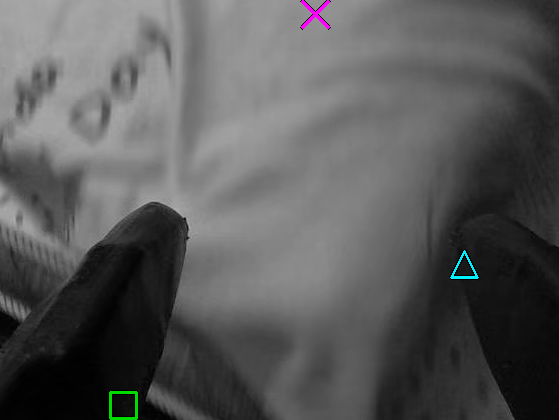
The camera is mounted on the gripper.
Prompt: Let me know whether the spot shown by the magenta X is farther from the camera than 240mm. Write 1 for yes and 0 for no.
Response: 0

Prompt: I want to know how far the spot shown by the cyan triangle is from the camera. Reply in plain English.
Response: The camera sees the spot shown by the cyan triangle at a depth of 99mm.

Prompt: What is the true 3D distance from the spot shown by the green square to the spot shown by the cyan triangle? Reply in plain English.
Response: Straight-line distance, the spot shown by the green square to the spot shown by the cyan triangle: 78mm.

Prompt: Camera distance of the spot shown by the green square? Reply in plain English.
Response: The z-distance from the camera to the spot shown by the green square is 70mm.

